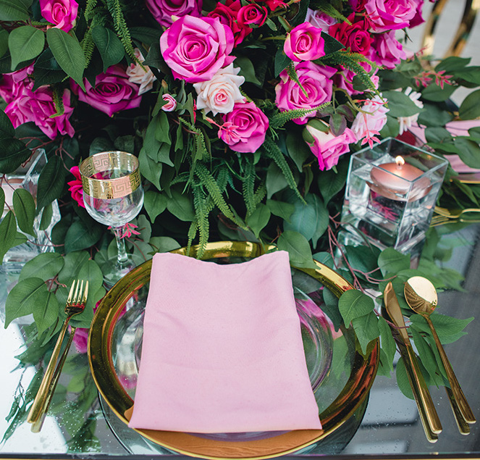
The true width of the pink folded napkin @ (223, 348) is 0.195 m.
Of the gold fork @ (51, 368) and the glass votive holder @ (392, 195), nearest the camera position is the gold fork.
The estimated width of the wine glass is 0.071 m.
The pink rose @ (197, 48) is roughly 0.081 m across.
